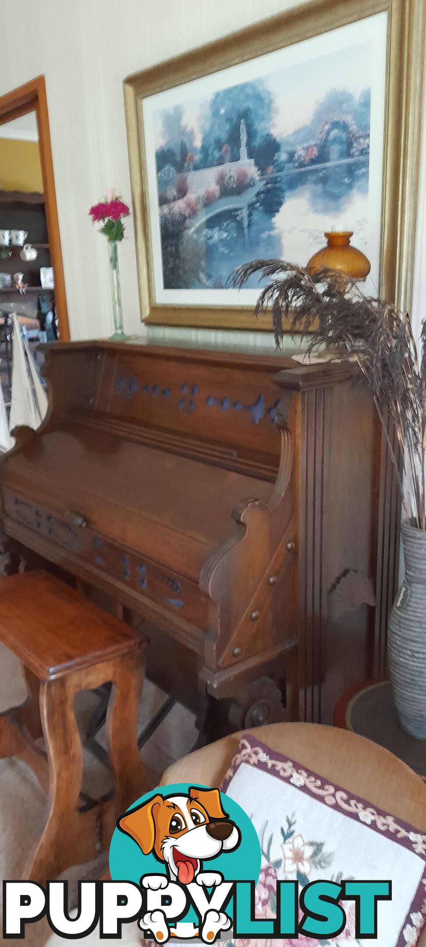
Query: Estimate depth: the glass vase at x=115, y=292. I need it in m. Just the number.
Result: 2.55
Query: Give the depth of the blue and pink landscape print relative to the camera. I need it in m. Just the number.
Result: 2.11
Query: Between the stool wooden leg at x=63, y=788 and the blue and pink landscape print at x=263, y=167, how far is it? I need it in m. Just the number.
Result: 1.56
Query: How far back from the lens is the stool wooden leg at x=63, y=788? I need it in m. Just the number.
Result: 1.88
